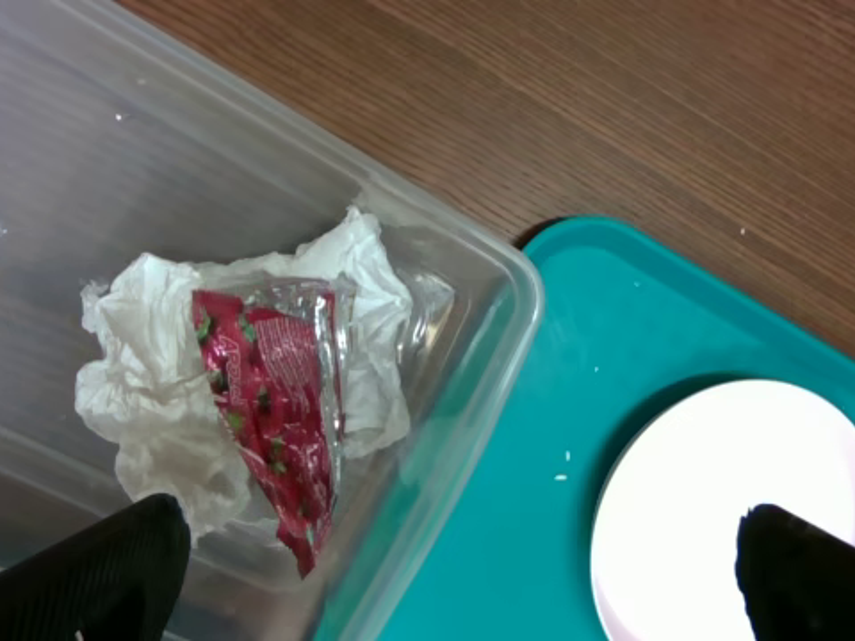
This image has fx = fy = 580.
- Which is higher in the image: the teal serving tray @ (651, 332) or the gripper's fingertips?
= the teal serving tray @ (651, 332)
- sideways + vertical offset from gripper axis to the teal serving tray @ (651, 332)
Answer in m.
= right by 0.106 / down by 0.077
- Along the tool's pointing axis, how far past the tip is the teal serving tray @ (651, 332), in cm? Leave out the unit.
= 22.3
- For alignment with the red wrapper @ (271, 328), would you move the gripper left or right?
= left
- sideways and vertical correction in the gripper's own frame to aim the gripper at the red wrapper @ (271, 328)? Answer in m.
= left by 0.079 / down by 0.034
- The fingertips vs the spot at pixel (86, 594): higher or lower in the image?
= higher
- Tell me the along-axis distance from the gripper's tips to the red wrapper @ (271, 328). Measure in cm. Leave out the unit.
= 14.0
